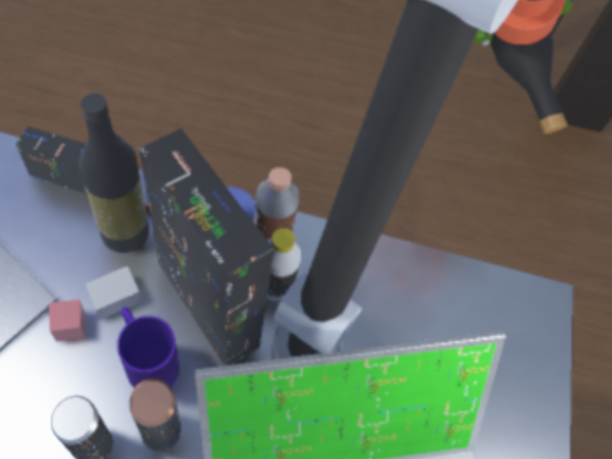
Answer this for the image: the spot at [208, 292] closer to the camera than the bottle at pixel [276, 203]? Yes or no?
=> Yes.
Report the point-to-point distance between the block at pixel [67, 320] and the spot at [347, 132].
=> Around 148.9 cm.
Is the block at pixel [67, 320] more than 100 cm from where the picture was taken? Yes or no?
=> No.
What is the depth value of the spot at [125, 284]?
=> Around 90.0 cm.
Depth-wise, which is further back, the spot at [347, 132] or the spot at [336, 268]?
=> The spot at [347, 132].
When you look at this photo, can you tell me which of the two, the spot at [243, 257] or the spot at [97, 67], is positioned farther away from the camera that took it?
=> The spot at [97, 67].
Quick one: depth of the spot at [568, 48]?
=> Around 251.2 cm.
